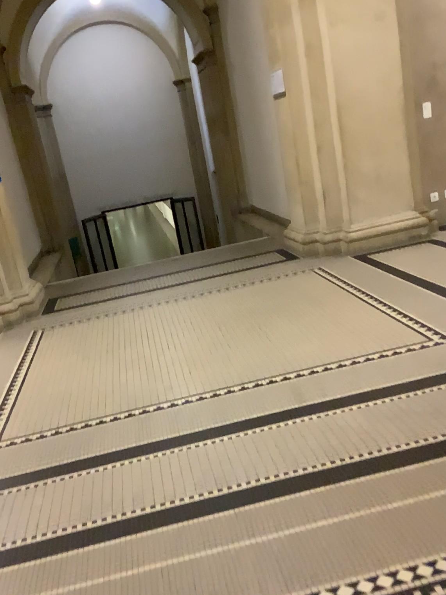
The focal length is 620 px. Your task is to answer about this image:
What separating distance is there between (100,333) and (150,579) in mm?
3074

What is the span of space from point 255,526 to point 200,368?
1.69 metres

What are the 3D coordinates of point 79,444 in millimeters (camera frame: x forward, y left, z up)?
(3137, 733, -754)

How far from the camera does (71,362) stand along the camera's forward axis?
4378mm

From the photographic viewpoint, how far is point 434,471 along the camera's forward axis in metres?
2.37

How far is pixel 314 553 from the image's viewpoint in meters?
2.04

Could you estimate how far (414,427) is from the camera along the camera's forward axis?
107 inches

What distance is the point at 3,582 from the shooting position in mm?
2150

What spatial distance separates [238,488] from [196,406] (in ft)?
2.95

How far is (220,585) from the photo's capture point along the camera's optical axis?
77.1 inches

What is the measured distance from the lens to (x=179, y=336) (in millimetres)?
4525

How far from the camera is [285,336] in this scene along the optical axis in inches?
163

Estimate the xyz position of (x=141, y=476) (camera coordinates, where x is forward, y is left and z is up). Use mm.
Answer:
(2710, 359, -792)

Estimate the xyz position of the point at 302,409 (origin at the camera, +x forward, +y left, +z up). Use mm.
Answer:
(3081, -395, -556)

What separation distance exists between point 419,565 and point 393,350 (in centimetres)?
177

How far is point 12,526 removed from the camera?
8.20 ft

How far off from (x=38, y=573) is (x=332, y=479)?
45.0 inches
